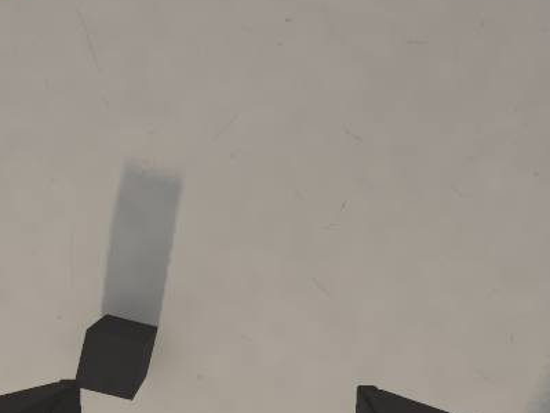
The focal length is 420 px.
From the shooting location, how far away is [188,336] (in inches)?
8.91

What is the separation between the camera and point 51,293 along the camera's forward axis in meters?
0.222

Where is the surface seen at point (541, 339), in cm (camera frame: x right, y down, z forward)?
(14.8, 7.5, 24.0)

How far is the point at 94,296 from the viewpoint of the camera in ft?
0.732

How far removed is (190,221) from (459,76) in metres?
0.162

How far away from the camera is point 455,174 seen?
9.31 inches

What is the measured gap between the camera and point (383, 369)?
0.234 meters

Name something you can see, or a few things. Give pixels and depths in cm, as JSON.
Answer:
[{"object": "block", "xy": [116, 357], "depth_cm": 19.5}]

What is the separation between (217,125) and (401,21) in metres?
0.110

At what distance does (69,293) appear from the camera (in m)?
0.222

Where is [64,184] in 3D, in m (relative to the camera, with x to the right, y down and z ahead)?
(-0.113, -0.011, 0.222)

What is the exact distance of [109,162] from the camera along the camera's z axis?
22.4 centimetres

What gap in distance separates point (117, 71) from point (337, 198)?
0.134 meters

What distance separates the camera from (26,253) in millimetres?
221
